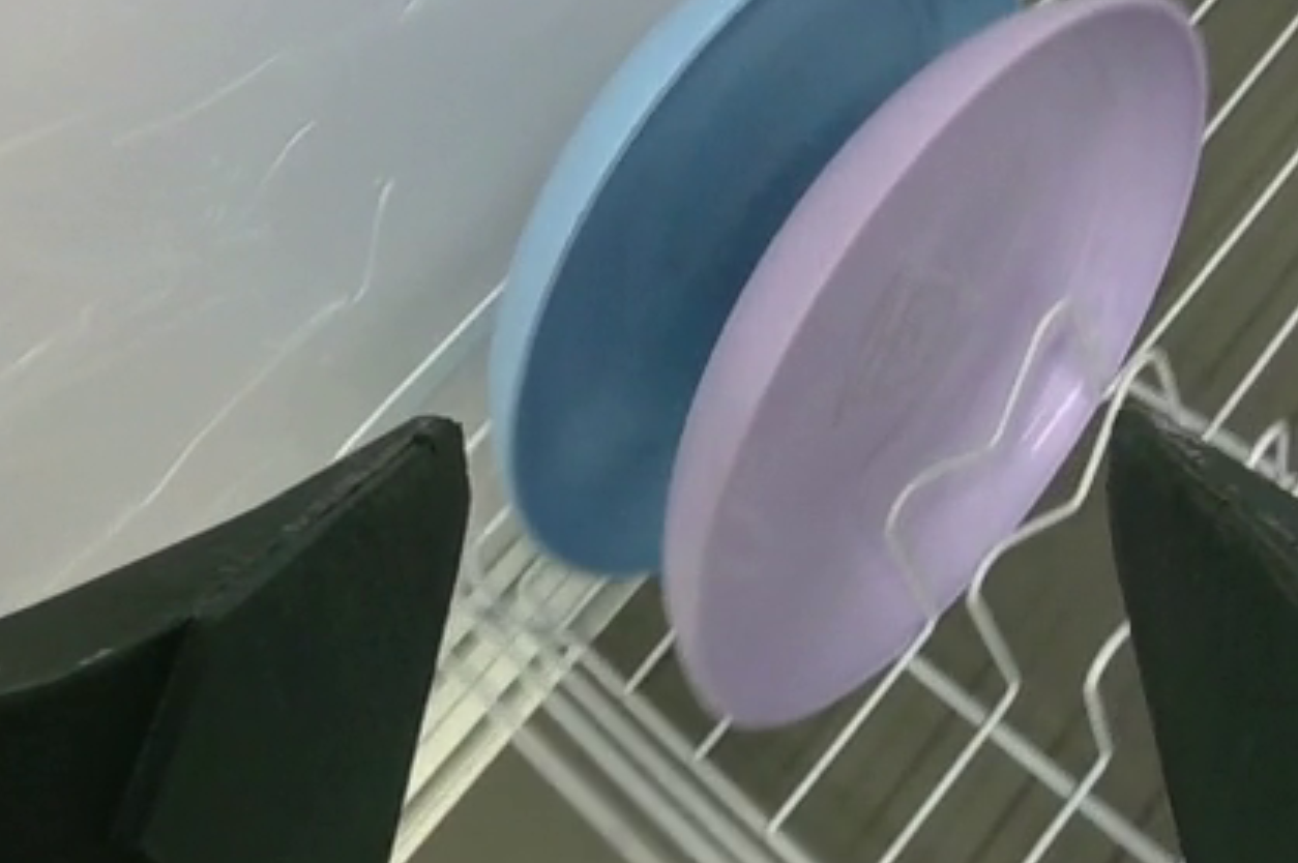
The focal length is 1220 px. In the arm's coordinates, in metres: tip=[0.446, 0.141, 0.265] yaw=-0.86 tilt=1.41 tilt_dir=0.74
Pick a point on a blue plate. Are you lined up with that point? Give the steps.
Blue plate: at (666, 200)
Going straight down, the gripper lands at: (903, 769)
Gap right in the picture ≈ -0.045 m
Gap up in the picture ≈ 0.111 m
Picture right, in the arm's axes = (cos(yaw), sin(yaw)) = (cos(-0.86), sin(-0.86)) = (0.652, -0.758)
Picture up, in the arm's axes = (-sin(yaw), cos(yaw)) = (0.758, 0.652)
Move = gap right * picture right + gap up * picture up = -0.045 * (0.652, -0.758) + 0.111 * (0.758, 0.652) = (0.055, 0.106) m
Target = tip + move = (0.446, 0.141) + (0.055, 0.106) = (0.501, 0.247) m
Length of the move = sqrt(0.055^2 + 0.106^2) = 0.119 m
Lined up (within 0.02 m)? 0.119 >= 0.02, so no
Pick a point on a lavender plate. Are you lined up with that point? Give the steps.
Lavender plate: at (1016, 190)
Going straight down, the gripper lands at: (903, 769)
Gap right in the picture ≈ 0.041 m
Gap up in the picture ≈ 0.119 m
Picture right, in the arm's axes = (cos(yaw), sin(yaw)) = (cos(-0.86), sin(-0.86)) = (0.652, -0.758)
Picture up, in the arm's axes = (-sin(yaw), cos(yaw)) = (0.758, 0.652)
Move = gap right * picture right + gap up * picture up = 0.041 * (0.652, -0.758) + 0.119 * (0.758, 0.652) = (0.117, 0.047) m
Target = tip + move = (0.446, 0.141) + (0.117, 0.047) = (0.563, 0.188) m
Length of the move = sqrt(0.117^2 + 0.047^2) = 0.126 m
Lined up (within 0.02 m)? 0.126 >= 0.02, so no
